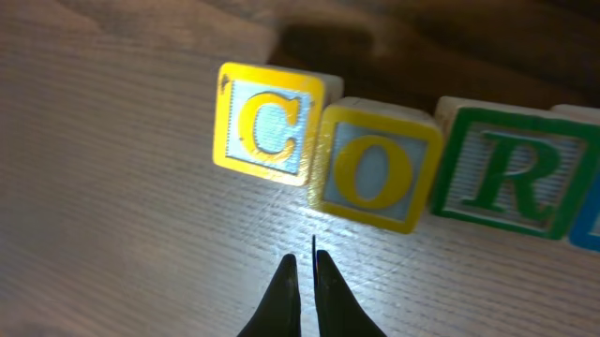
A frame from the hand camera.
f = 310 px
- Depth of pixel [135, 224] from the viewer? Answer in inches. Number only.
= 6
- At what distance from the camera does pixel [505, 260] appear? Answer in inches. Number only.
= 4
- Report the point-to-point distance between pixel [135, 224] and pixel [505, 260]. Answer in inches. Number only.
= 6
- Give the 3D distance separating pixel [208, 24] and pixel [506, 227]. Answer in inches. Number only.
= 4
- Tell me which of pixel [208, 24] and pixel [317, 88] sits nearer to the lens.
= pixel [317, 88]
